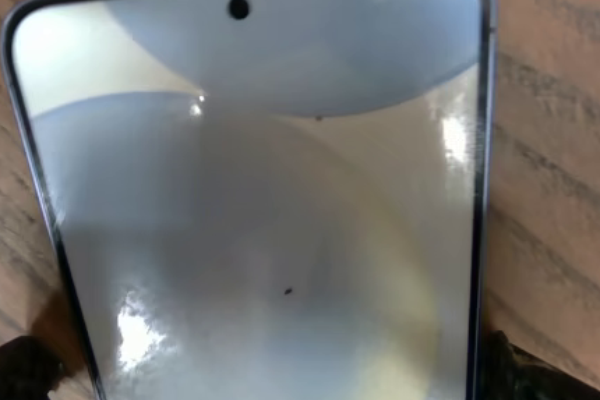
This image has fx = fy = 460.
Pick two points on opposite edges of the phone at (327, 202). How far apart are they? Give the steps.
True span ≈ 8.3 cm
Edges: (41, 202), (484, 202)
Span in the image = 484 − 41 = 443 px
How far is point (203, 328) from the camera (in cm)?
9.1
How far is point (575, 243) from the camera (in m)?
0.091
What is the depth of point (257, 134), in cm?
8.0
